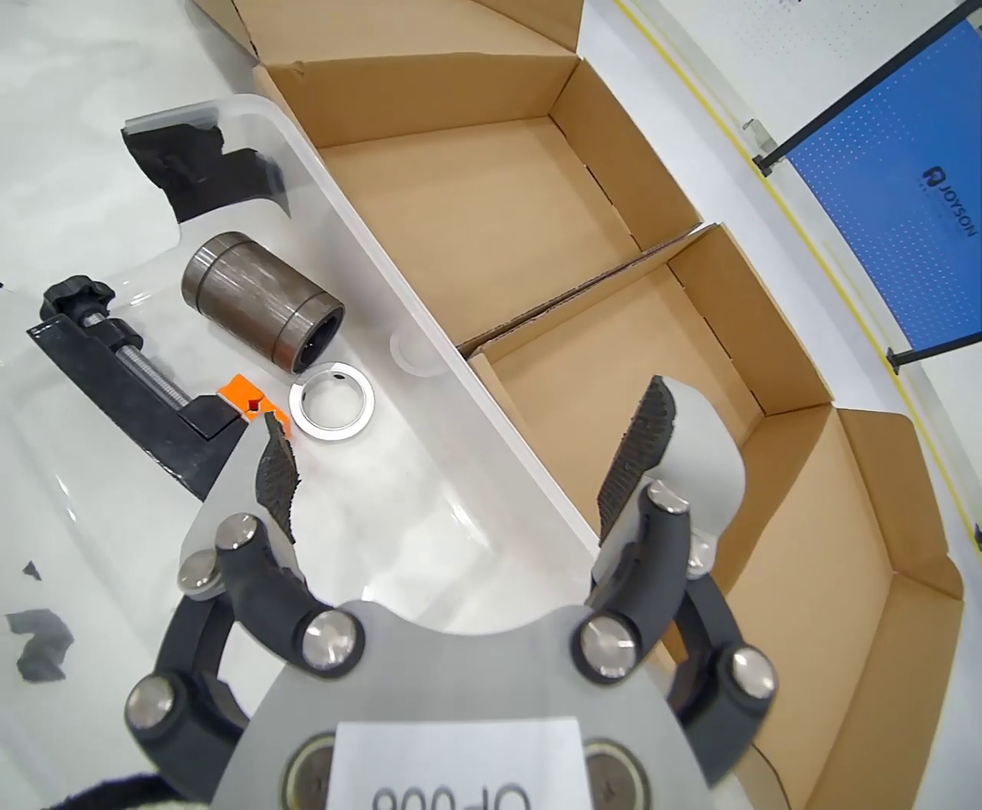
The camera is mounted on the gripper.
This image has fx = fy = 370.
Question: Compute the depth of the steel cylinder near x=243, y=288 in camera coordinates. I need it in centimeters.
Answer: 18.6 cm

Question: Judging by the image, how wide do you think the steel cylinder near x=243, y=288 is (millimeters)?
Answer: 47 mm

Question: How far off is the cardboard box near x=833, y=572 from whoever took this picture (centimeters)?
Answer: 27.7 cm

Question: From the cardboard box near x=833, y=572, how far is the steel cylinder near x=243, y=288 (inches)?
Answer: 18.4 in

